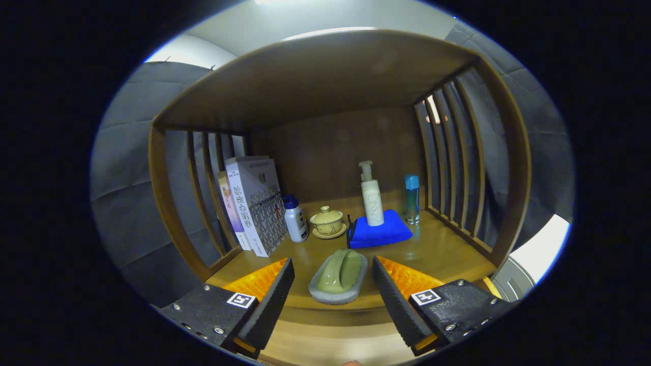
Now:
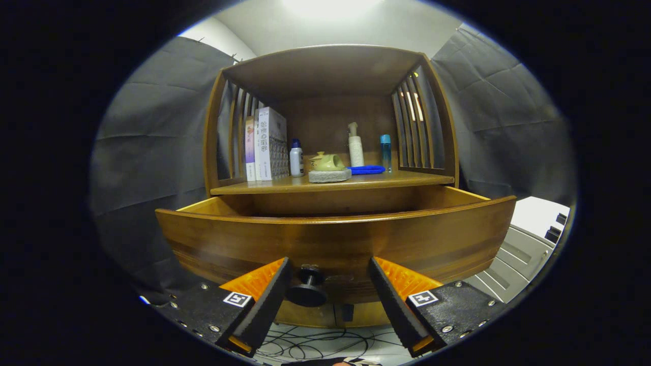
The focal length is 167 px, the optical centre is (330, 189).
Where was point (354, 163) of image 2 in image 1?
[371, 219]
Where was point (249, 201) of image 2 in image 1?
hidden
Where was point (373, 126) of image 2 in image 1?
[392, 155]
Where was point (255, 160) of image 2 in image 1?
[244, 230]
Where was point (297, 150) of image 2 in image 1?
[293, 212]
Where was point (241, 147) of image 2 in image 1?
[223, 214]
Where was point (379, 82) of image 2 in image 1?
[398, 92]
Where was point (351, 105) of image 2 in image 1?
[359, 126]
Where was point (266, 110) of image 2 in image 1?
[235, 167]
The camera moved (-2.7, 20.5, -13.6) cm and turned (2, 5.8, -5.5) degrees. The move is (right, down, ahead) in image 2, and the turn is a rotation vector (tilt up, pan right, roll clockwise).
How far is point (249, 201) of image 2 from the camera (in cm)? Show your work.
Same point in image 1: hidden, so can't triangulate
Depth ~ 43.9 cm
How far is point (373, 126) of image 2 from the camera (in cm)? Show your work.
Same point in image 1: (392, 155)
Lens distortion: too large to triangulate
Depth ~ 60.4 cm
